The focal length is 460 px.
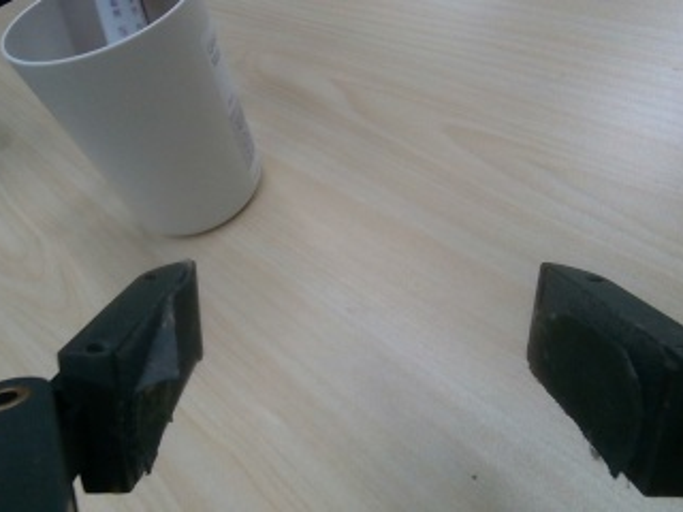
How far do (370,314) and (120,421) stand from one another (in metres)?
0.129

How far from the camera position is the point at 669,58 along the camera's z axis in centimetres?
25.2

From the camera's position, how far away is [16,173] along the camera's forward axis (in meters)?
0.289

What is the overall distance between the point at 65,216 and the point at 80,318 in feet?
0.257

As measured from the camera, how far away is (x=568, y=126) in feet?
0.763

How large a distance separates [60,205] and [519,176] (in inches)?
9.86

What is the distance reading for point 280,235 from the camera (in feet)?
0.719

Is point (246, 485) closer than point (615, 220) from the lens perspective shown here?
Yes

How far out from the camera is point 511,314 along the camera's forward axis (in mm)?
177

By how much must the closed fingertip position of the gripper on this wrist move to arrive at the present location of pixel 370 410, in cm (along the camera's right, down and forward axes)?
(0.6, 4.6, 5.2)

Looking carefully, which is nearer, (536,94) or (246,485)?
(246,485)

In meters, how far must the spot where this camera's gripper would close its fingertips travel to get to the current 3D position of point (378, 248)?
0.095

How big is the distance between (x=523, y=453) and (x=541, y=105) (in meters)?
0.177

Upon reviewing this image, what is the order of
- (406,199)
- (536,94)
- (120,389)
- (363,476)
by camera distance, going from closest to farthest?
(120,389), (363,476), (406,199), (536,94)

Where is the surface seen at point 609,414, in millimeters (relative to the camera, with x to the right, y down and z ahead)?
(44, 26, 77)

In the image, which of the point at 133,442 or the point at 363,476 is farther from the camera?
the point at 363,476

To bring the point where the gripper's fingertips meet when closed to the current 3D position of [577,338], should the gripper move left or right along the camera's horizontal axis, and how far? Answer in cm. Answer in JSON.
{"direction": "right", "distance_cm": 3.8}

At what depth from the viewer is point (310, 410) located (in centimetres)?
16.8

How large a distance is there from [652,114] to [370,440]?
0.205 metres

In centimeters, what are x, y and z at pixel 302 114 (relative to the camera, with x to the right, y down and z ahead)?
(-2.4, -8.4, 27.4)

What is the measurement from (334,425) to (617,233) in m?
0.137

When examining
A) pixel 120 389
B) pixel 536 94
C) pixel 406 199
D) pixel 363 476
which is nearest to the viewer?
pixel 120 389

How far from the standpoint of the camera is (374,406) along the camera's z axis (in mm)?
165

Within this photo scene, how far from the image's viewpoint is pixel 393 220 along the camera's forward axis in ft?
0.704

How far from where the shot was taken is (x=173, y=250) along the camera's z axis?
22.4 centimetres

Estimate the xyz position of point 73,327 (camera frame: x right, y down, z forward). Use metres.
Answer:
(-0.124, 0.033, 0.208)

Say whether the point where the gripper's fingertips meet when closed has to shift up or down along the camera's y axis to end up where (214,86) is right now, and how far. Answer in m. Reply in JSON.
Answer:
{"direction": "up", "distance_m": 0.076}
